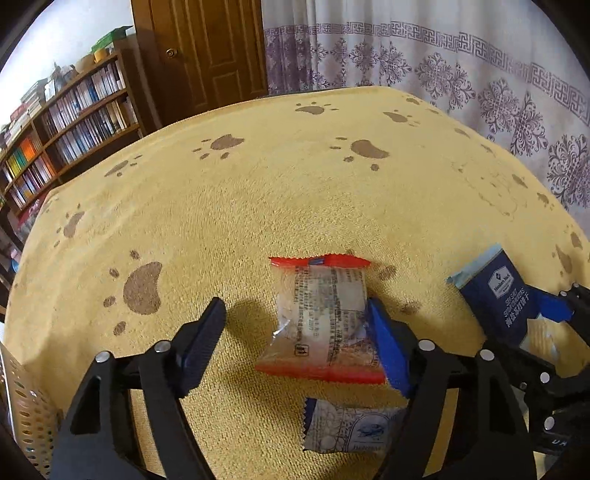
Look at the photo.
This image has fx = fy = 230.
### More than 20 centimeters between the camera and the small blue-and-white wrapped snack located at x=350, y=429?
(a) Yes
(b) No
b

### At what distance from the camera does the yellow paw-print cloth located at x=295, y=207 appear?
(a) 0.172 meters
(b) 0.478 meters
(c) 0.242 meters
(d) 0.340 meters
a

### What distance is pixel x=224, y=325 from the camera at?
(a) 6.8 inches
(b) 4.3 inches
b

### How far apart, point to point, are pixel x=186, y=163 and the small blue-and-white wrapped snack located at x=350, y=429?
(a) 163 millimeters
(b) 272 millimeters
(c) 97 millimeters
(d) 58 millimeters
b

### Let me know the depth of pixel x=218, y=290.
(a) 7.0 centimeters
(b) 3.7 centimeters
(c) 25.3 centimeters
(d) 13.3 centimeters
d

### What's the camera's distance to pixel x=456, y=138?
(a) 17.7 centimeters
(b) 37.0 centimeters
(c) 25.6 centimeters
c

